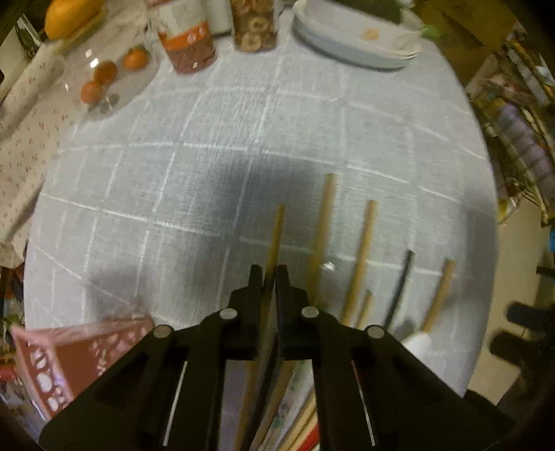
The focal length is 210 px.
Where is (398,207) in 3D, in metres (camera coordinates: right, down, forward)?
(0.111, -0.009, 0.157)

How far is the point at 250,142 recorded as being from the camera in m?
0.18

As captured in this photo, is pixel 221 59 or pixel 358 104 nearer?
pixel 358 104

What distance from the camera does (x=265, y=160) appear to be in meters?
0.17

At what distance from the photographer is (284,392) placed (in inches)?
4.93

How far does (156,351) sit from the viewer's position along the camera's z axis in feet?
0.18

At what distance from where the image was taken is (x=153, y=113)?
198mm

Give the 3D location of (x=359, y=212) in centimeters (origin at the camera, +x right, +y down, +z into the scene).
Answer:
(7.3, -0.5, 15.8)

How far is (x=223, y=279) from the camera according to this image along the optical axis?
0.15 meters

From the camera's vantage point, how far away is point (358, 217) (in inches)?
6.20

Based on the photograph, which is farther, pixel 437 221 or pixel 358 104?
pixel 358 104

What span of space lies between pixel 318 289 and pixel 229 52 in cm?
29.8

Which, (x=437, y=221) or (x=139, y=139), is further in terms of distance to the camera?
(x=139, y=139)

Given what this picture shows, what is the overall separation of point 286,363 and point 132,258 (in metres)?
0.15

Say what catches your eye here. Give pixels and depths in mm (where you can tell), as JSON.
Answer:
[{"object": "pink cut-out holder", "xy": [69, 354]}, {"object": "grey checked tablecloth", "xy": [207, 173], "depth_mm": 174}, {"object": "black chopstick", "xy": [400, 288], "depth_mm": 141}]

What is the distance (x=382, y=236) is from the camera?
0.15 metres

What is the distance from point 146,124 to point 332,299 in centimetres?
25.2

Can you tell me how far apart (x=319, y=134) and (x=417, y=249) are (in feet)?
0.44
